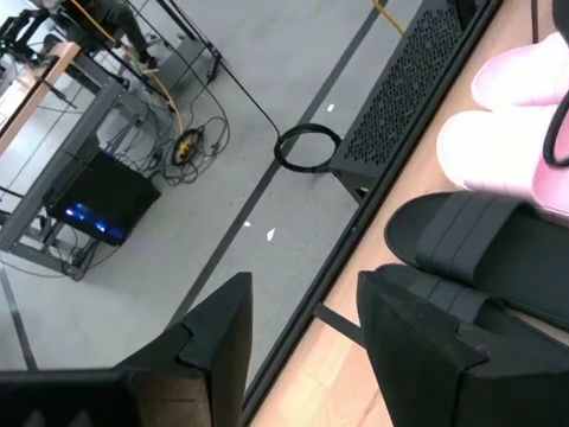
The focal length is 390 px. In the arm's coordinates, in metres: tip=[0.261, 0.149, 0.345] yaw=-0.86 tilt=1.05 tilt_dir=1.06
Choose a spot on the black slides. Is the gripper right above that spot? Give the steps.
Black slides: at (512, 256)
Going straight down, the gripper lands at: (460, 412)
Error right in the picture ≈ 0.077 m
Error up in the picture ≈ 0.121 m
Picture right, in the arm's axes = (cos(yaw), sin(yaw)) = (cos(-0.86), sin(-0.86)) = (0.652, -0.758)
Picture up, in the arm's axes = (-sin(yaw), cos(yaw)) = (0.758, 0.652)
Move = error right × picture right + error up × picture up = 0.077 × (0.652, -0.758) + 0.121 × (0.758, 0.652) = (0.142, 0.021) m
Goal = tip + move = (0.261, 0.149) + (0.142, 0.021) = (0.403, 0.170) m
Distance to move = √(0.142² + 0.021²) = 0.144 m
Lined up (within 0.02 m)? 0.144 ≥ 0.02, so no
